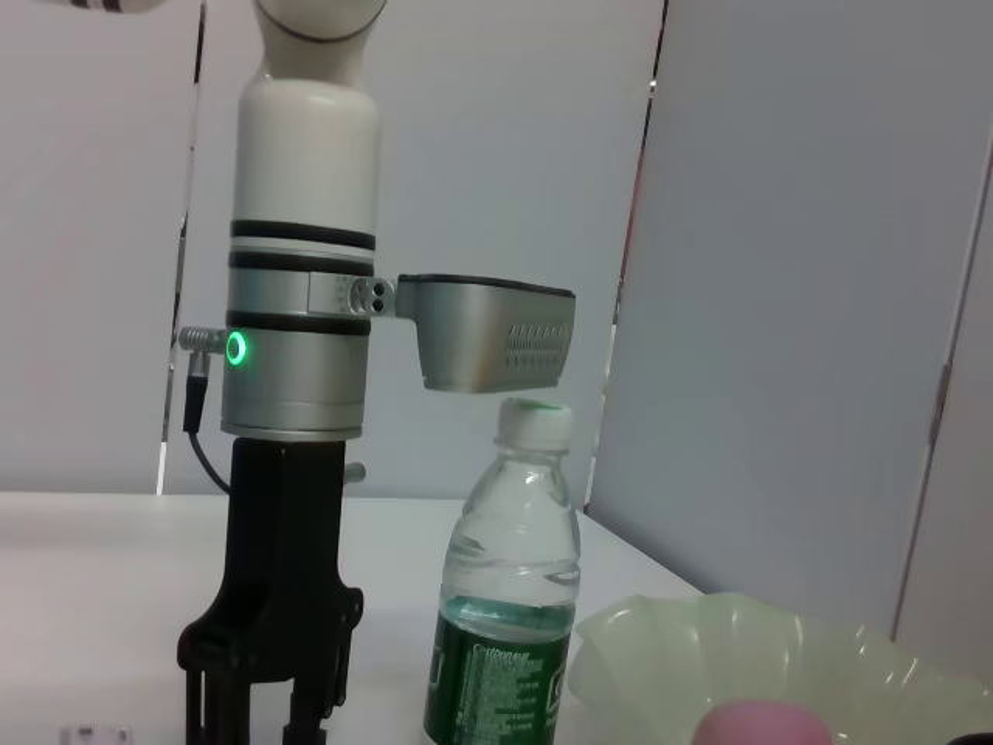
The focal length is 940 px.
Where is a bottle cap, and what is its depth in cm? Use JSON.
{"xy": [532, 426], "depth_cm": 39.4}
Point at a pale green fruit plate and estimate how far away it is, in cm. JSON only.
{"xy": [657, 663], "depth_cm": 51.6}
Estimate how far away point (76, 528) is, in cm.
67.9
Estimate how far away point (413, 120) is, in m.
0.819
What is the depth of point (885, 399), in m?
0.603
